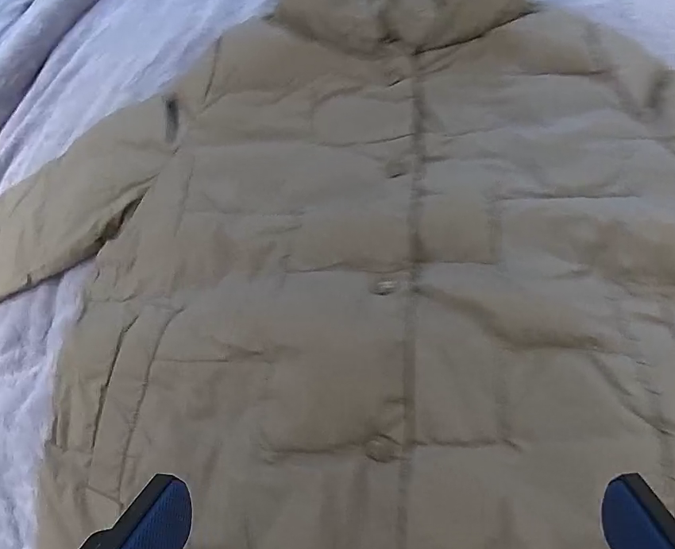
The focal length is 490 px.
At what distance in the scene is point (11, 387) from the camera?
0.399m

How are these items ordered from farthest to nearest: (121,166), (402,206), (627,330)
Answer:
(121,166) > (402,206) > (627,330)

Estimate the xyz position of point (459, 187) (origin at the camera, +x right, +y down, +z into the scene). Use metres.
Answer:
(0.085, -0.063, 0.338)

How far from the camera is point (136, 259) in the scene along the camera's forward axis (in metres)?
0.382

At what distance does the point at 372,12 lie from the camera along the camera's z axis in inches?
15.70

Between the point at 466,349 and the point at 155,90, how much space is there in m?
0.437

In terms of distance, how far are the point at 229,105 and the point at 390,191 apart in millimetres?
175

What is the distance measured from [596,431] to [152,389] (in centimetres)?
28.7

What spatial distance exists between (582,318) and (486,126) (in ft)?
0.558

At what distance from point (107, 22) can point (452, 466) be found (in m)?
0.740

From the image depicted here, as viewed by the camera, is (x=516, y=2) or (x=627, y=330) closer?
(x=627, y=330)

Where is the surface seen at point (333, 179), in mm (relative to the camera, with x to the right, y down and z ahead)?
(-4, -72, 365)

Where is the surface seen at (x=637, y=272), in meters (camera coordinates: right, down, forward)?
(0.192, -0.007, 0.275)

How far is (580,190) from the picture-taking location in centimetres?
30.8

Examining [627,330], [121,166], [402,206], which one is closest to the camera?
[627,330]

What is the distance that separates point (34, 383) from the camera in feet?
1.287

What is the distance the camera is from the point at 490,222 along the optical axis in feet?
1.043

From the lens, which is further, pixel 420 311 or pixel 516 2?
pixel 516 2

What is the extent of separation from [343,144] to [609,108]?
0.702 ft

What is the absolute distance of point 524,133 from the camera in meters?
0.344

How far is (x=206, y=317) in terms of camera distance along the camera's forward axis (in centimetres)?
33.4

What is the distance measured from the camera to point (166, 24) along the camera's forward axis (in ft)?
1.830
